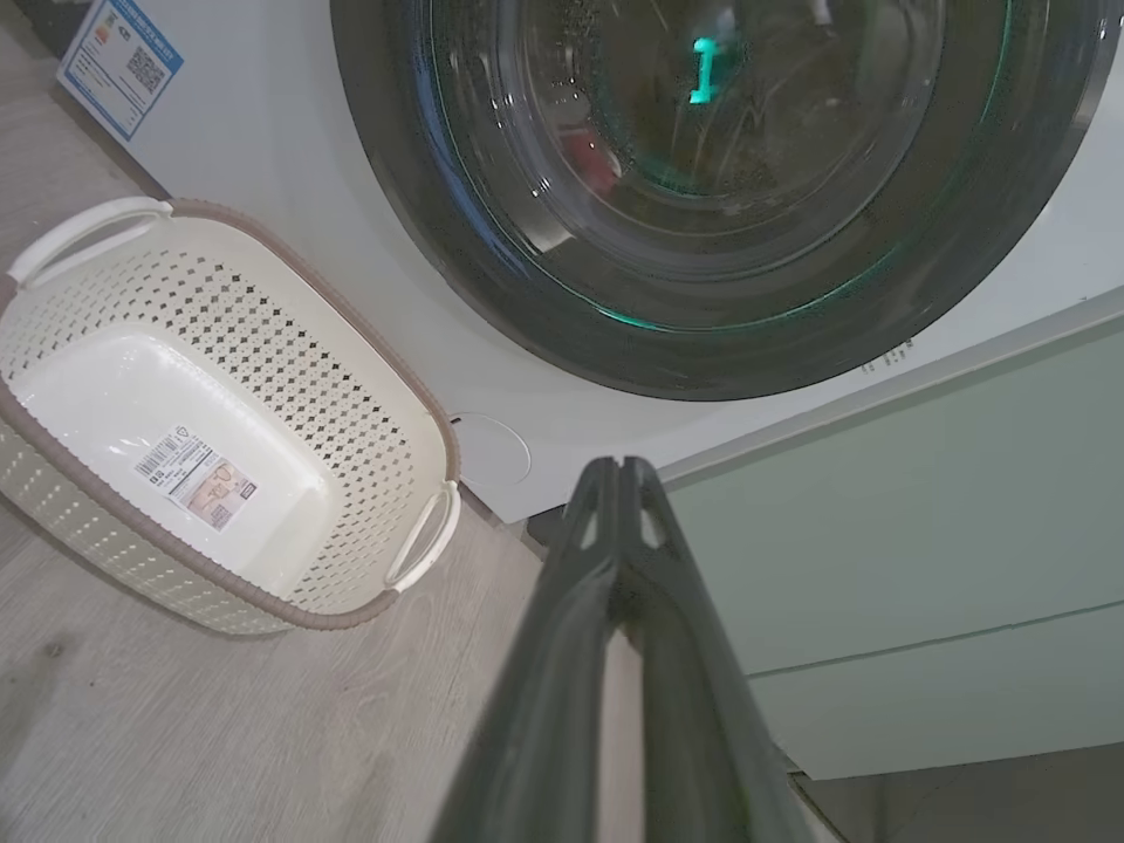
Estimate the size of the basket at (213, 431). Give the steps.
Physical span ≈ 30.0 cm
Edges: (20, 255), (395, 598)
Span in the image = √((395 - 20)² + (598 - 255)²) = 508 px
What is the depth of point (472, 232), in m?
0.440
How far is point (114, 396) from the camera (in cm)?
43.1
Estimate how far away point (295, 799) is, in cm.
43.7
